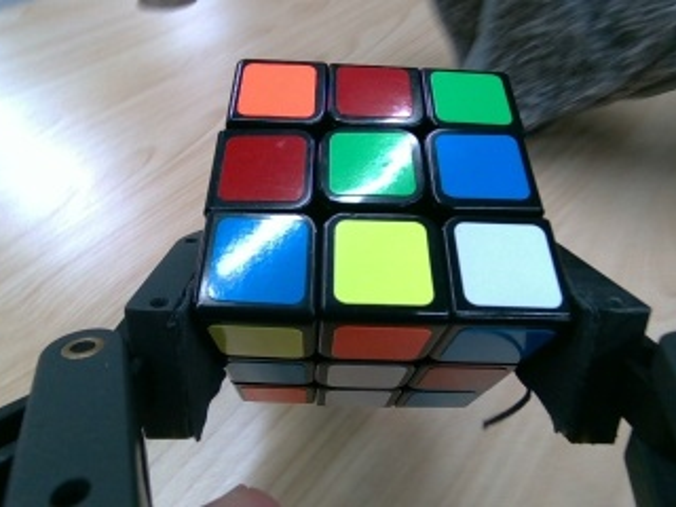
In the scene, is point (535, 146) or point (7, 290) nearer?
point (7, 290)

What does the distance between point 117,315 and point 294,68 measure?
11.6 cm

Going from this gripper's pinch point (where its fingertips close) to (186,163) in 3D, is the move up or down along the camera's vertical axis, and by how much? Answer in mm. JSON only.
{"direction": "up", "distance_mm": 46}

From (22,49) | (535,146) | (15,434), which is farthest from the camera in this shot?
(22,49)

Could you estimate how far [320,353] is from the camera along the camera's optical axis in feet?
0.269

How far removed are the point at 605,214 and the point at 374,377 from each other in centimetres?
16.7

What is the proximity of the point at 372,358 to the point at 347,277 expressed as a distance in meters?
0.018

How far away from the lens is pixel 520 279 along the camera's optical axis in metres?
0.076

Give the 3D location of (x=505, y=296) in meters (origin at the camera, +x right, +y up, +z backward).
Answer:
(0.027, -0.007, -0.075)

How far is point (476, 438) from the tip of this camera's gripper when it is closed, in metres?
0.071

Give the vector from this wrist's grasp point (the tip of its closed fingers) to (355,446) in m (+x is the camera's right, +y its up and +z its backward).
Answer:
(0.001, -0.056, -0.025)

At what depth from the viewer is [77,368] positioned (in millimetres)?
63

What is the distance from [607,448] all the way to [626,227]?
0.342 ft

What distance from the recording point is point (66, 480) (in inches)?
1.84

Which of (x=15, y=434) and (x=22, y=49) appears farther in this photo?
(x=22, y=49)

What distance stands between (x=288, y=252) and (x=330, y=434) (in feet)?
0.275

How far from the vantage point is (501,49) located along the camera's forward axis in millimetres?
220

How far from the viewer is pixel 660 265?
19.0 centimetres

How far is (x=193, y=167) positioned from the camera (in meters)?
0.221

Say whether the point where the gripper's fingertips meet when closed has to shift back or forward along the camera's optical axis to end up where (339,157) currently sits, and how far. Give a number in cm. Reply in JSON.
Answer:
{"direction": "back", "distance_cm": 2.6}

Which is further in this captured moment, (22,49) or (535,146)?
(22,49)

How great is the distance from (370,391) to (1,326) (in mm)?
137

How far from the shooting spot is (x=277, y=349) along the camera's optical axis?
80 mm

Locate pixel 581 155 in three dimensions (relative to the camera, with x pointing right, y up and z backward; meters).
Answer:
(0.123, 0.050, -0.237)

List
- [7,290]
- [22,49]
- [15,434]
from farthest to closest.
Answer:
[22,49] → [7,290] → [15,434]

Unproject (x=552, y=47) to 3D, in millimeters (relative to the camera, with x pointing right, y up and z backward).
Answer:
(97, 93, -212)

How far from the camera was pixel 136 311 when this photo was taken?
7.0 cm
